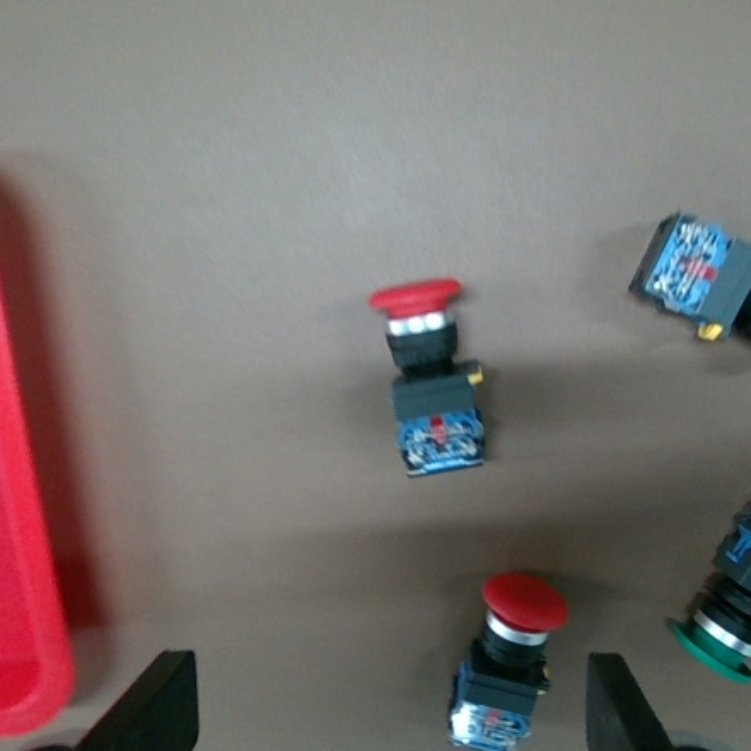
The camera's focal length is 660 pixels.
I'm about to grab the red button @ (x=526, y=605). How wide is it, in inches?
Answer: 1.5 in
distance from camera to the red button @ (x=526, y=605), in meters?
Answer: 0.300 m
